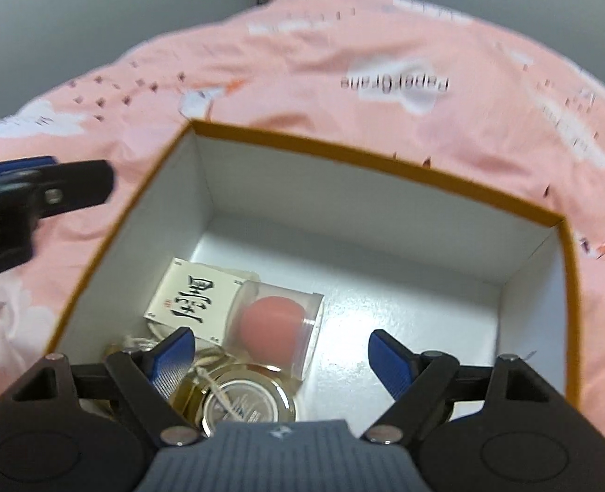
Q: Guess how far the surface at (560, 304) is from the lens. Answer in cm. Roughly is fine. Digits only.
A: 19
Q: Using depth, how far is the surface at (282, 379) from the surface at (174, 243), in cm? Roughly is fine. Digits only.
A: 14
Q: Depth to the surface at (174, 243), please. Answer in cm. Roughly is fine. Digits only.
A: 27
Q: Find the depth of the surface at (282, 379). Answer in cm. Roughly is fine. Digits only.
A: 23
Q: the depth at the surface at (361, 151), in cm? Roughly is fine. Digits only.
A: 22
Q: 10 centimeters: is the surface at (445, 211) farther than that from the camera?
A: yes
